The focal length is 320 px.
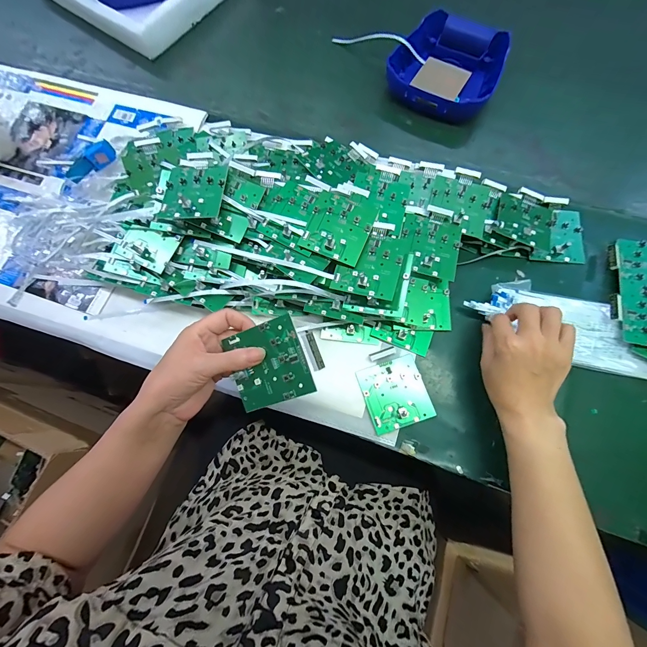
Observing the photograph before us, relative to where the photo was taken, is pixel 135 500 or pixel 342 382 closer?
pixel 135 500

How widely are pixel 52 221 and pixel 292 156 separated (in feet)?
1.230

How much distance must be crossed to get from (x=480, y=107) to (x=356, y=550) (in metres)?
0.644

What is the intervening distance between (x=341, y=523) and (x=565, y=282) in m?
0.422

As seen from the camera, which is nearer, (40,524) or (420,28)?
(40,524)

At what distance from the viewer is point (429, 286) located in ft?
1.391

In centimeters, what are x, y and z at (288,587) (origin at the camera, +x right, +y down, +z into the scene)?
(-2.9, 22.1, 26.8)

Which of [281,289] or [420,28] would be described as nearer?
[281,289]

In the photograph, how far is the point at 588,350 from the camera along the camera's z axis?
39.6 centimetres

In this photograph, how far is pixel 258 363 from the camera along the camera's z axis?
11.86 inches

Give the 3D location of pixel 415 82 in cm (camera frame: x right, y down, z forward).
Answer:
(14.7, -38.3, 51.0)

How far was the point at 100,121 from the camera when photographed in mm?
539

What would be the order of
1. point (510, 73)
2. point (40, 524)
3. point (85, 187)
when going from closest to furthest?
point (40, 524)
point (85, 187)
point (510, 73)

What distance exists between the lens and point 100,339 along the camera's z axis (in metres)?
0.432

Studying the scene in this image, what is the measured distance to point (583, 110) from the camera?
526 millimetres

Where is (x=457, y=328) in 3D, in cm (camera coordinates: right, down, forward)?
(17.6, 0.7, 42.0)

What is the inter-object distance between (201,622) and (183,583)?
3.8 centimetres

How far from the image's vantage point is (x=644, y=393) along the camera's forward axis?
1.277ft

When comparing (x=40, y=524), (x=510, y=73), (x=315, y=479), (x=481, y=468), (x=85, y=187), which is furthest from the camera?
(x=510, y=73)

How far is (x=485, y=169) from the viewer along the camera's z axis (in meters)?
0.491

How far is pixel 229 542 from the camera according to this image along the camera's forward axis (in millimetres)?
297

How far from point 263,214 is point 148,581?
1.218ft

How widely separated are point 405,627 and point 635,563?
100.8 centimetres
